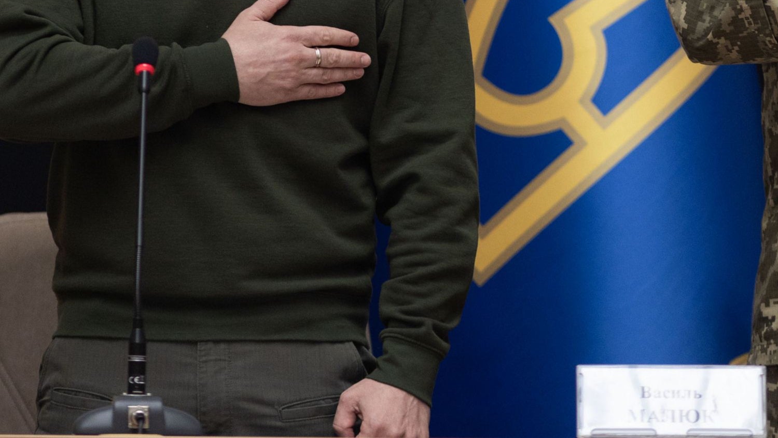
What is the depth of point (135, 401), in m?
5.194
